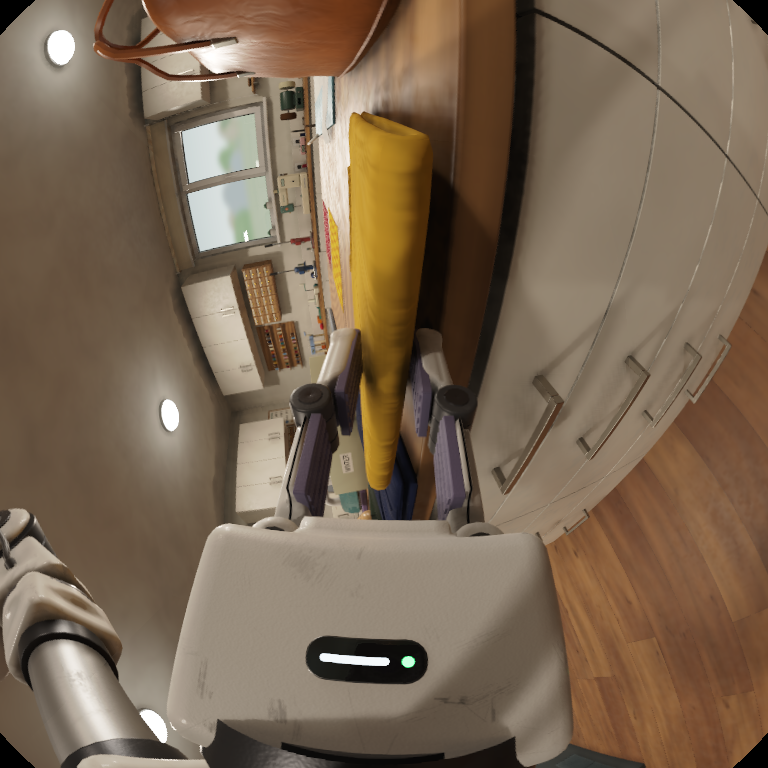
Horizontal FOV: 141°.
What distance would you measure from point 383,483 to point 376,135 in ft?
0.67

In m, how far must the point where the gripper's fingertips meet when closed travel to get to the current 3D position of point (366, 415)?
0.04

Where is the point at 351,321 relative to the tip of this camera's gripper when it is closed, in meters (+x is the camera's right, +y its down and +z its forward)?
(-0.065, -0.117, 0.473)

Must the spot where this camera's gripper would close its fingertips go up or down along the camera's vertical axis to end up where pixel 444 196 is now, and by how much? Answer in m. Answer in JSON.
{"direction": "up", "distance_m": 0.086}

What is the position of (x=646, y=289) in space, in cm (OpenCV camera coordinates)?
(25.5, -9.2, 21.9)

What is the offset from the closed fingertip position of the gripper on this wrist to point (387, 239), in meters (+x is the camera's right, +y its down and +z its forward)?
(0.000, -0.033, -0.057)

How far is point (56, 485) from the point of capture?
34.65 inches

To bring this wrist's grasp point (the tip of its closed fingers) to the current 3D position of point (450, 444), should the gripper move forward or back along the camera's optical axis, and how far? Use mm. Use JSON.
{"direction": "back", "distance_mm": 48}

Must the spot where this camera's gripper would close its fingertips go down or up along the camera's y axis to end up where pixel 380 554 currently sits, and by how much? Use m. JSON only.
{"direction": "down", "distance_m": 0.037}

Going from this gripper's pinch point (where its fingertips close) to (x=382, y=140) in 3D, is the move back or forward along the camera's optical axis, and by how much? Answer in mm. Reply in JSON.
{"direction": "back", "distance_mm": 76}

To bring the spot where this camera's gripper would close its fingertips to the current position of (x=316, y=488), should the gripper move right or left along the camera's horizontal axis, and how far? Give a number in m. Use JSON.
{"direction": "left", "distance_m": 0.020}

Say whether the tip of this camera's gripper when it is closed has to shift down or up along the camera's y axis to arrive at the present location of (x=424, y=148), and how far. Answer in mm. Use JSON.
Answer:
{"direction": "up", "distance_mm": 51}

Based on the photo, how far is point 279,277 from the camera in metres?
3.21

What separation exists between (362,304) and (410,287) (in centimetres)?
5.0

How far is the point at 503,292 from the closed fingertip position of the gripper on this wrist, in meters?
0.11

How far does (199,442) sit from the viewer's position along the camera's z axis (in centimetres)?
294.6

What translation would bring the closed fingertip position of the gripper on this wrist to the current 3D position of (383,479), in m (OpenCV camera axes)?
(-0.001, 0.073, 0.074)

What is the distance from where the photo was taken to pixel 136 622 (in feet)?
3.51

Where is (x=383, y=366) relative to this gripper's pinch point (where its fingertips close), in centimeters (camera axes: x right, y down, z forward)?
(-0.1, 0.0, -1.9)

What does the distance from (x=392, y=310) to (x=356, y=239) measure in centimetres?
7.8
